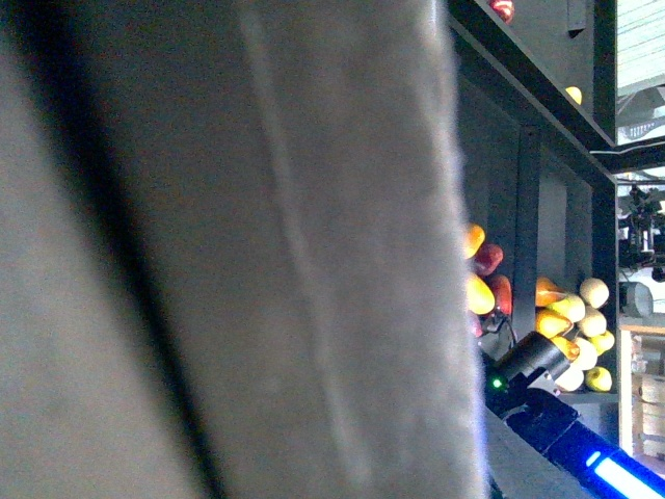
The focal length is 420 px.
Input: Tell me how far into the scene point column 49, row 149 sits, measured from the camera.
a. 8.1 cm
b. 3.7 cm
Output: a
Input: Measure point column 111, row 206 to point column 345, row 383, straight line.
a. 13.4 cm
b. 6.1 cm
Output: b
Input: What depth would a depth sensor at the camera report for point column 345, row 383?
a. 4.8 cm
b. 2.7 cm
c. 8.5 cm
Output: c
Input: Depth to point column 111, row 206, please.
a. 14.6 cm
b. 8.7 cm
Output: b
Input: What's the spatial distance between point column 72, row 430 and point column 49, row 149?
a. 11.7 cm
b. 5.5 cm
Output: b
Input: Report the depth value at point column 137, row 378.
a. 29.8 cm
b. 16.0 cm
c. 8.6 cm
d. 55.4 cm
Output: c
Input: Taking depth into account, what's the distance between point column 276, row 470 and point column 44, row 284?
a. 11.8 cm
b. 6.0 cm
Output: b
